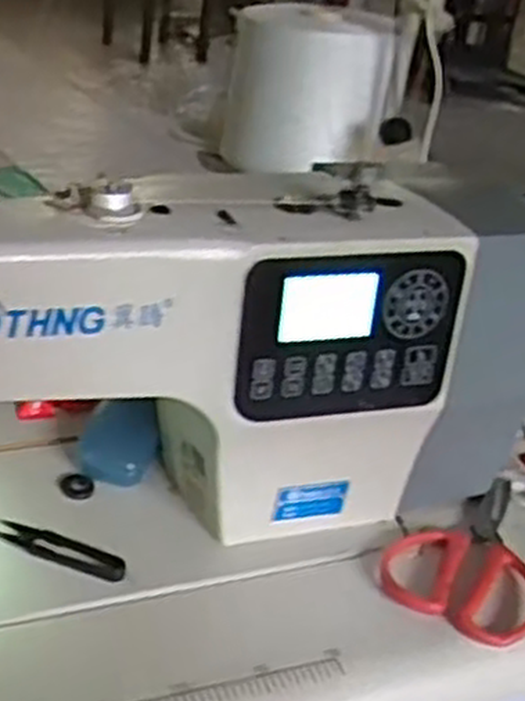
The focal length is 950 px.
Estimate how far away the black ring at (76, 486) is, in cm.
69.6
